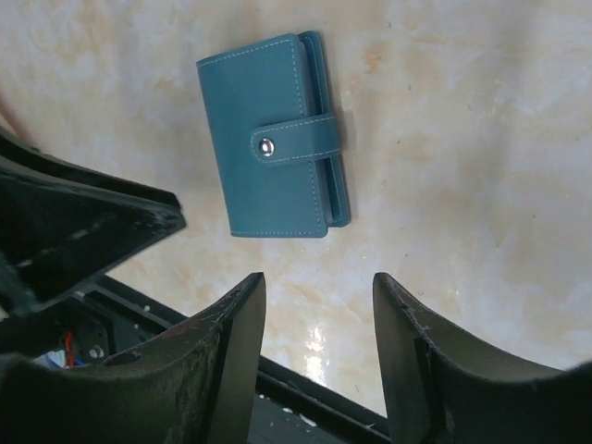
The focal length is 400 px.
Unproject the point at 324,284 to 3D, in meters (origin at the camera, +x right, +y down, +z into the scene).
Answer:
(0.018, 0.038, 0.246)

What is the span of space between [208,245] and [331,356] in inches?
4.63

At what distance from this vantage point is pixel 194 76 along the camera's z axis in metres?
0.260

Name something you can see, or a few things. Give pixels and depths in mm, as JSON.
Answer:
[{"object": "card holder", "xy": [275, 184], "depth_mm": 225}, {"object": "glossy table", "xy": [529, 184], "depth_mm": 167}]

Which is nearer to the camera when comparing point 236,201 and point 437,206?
point 437,206

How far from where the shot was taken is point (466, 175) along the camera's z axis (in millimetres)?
181

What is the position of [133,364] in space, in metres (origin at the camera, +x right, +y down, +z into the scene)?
(-0.027, 0.024, 0.069)

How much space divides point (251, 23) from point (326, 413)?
0.837 feet

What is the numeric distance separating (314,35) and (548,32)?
0.107 meters

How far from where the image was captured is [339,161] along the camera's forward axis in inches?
8.44

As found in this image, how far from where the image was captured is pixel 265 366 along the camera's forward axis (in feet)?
0.991

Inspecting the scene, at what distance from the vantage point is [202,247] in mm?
302

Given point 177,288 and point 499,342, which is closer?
point 499,342

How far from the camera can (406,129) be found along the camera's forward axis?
0.630 ft

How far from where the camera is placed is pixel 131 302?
381 millimetres

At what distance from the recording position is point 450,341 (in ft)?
0.268

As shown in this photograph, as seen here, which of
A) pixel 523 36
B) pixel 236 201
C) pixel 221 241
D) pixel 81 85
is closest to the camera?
pixel 523 36

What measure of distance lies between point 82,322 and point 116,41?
10.94 inches
